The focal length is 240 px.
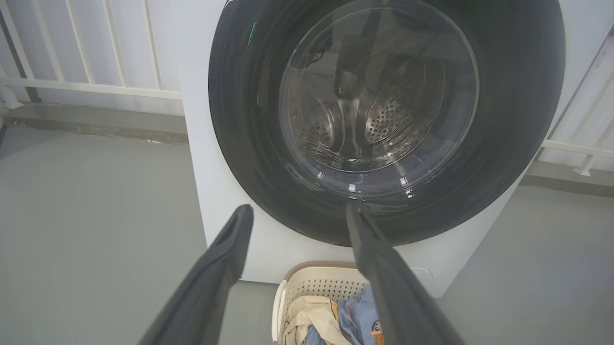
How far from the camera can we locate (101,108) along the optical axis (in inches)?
48.52

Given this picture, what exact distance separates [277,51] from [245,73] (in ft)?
0.17

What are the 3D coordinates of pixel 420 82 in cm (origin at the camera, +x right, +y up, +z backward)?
(17.5, 12.6, -35.8)

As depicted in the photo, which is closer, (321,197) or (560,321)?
(321,197)

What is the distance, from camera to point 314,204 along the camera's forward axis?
0.41m

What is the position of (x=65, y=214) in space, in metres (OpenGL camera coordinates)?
(-0.751, -0.155, -0.717)

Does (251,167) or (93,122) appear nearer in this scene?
(251,167)

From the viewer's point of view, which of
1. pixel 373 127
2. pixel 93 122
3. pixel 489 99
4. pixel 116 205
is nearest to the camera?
pixel 489 99

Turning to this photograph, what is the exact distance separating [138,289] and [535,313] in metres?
0.98

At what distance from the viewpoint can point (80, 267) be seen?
0.57 m

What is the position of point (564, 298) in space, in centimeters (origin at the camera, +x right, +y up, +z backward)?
(72.1, -36.9, -60.8)

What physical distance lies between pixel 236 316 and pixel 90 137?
125.3 cm

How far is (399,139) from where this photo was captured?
0.41 m

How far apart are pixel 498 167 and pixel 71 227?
1.04 metres

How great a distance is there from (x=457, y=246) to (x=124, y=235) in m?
0.85

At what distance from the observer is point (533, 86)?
28.5cm

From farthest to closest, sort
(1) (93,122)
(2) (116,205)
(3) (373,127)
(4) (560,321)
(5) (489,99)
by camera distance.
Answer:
(1) (93,122) > (2) (116,205) > (4) (560,321) > (3) (373,127) > (5) (489,99)

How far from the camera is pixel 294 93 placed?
36.3cm

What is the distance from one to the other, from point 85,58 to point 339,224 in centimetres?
135.9

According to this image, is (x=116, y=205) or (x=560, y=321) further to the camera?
(x=116, y=205)

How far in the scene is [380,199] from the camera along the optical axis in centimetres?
42.1

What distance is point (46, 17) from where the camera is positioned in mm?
951

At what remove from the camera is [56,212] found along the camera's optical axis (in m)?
0.72
